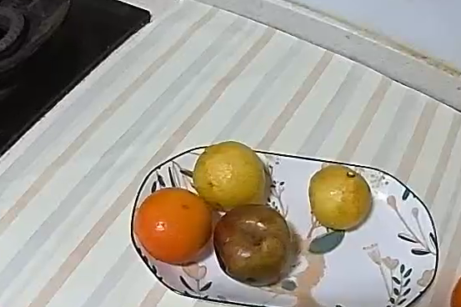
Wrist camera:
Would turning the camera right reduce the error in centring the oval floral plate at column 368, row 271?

yes

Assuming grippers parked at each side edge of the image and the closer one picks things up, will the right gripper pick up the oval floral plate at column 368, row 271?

yes

